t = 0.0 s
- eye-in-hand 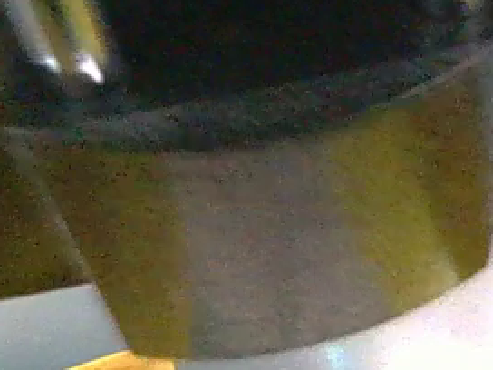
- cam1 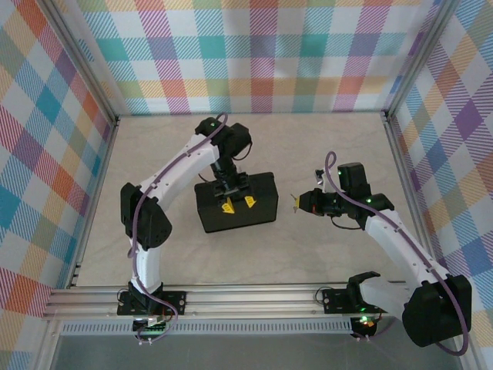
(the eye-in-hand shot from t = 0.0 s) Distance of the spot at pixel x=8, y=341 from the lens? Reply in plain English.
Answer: Close to 49.1 cm.
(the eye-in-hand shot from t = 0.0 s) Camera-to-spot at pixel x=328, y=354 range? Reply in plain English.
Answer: Roughly 59.6 cm.
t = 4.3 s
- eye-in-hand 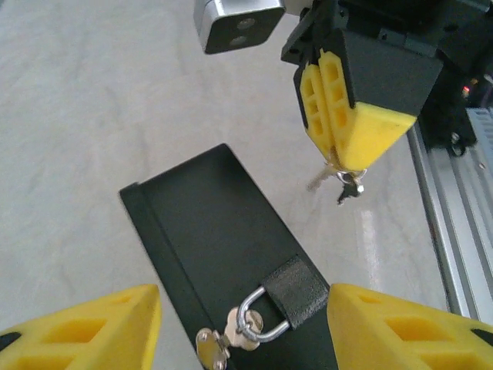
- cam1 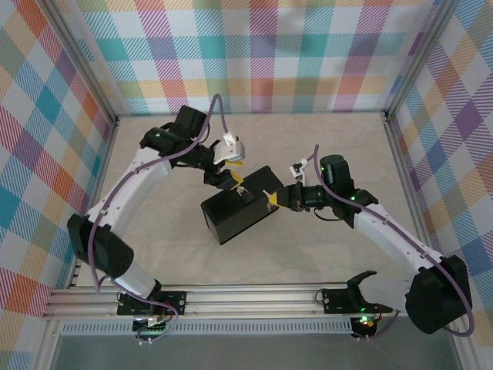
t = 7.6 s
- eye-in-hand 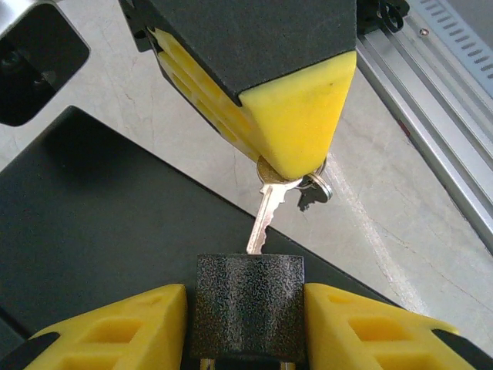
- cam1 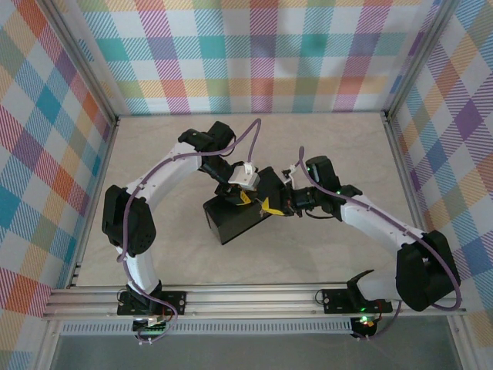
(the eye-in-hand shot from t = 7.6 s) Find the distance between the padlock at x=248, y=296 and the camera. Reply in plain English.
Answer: 8.3 cm from the camera.
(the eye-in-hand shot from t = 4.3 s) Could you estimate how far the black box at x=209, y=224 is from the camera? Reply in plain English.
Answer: Its depth is about 19.6 cm.
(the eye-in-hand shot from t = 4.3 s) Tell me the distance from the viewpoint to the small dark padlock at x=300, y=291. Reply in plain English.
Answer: About 16.7 cm from the camera.
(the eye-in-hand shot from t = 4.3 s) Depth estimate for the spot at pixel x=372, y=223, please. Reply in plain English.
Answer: Depth: 38.0 cm.
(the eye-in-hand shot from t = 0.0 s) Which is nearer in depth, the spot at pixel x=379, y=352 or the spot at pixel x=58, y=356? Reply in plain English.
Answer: Looks like the spot at pixel x=58, y=356.
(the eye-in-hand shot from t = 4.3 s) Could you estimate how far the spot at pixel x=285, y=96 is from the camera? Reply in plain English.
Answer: 47.0 cm, roughly.
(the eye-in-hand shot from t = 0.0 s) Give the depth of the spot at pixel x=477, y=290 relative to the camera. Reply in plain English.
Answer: Looks like 54.5 cm.
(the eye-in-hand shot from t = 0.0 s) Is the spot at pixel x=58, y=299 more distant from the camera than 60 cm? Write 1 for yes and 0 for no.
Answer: 0
